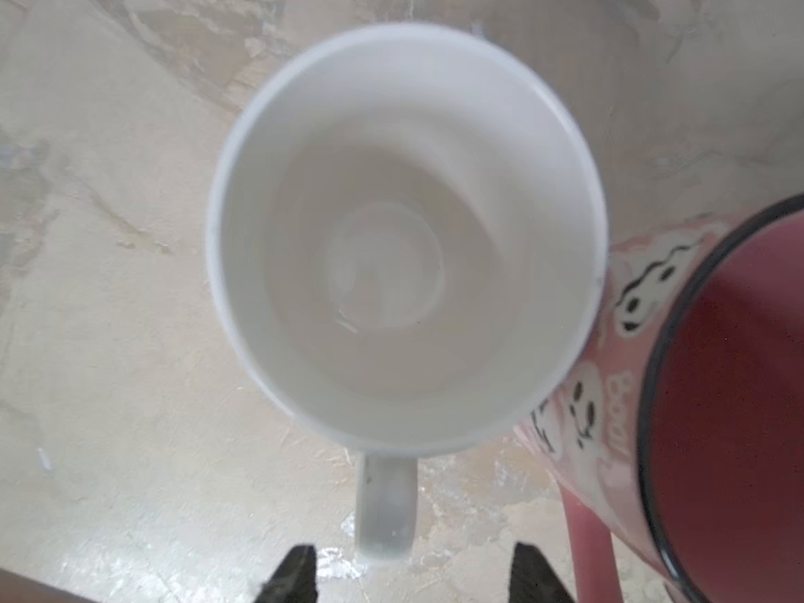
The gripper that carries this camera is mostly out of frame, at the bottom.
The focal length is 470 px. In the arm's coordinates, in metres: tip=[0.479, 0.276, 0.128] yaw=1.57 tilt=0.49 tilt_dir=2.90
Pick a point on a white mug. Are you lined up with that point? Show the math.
White mug: at (404, 241)
Spot straight below the gripper: (401, 543)
Gap right in the picture ≈ 0.010 m
Gap up in the picture ≈ 0.077 m
Picture right, in the arm's axes = (cos(yaw), sin(yaw)) = (cos(1.57), sin(1.57)) = (0.001, 1.000)
Picture up, in the arm's axes = (-sin(yaw), cos(yaw)) = (-1.000, 0.001)
Move = gap right × picture right + gap up × picture up = 0.010 × (0.001, 1.000) + 0.077 × (-1.000, 0.001) = (-0.077, 0.010) m
New position = tip + move = (0.479, 0.276) + (-0.077, 0.010) = (0.402, 0.286) m
Length of the move = √((-0.077)² + 0.010²) = 0.078 m
Lined up (within 0.02 m)? 0.078 ≥ 0.02, so no
